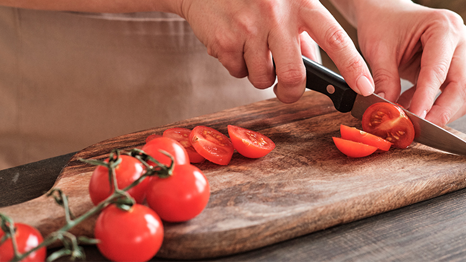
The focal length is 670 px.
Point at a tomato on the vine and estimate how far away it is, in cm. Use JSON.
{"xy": [179, 194], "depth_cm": 41.3}
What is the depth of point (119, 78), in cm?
63.6
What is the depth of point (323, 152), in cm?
52.2
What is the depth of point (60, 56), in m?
0.630
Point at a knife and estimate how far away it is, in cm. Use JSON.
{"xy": [362, 103], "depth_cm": 55.4}
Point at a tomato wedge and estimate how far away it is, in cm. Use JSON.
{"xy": [364, 137], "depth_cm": 51.1}
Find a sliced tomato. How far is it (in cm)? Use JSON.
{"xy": [389, 124], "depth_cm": 52.8}
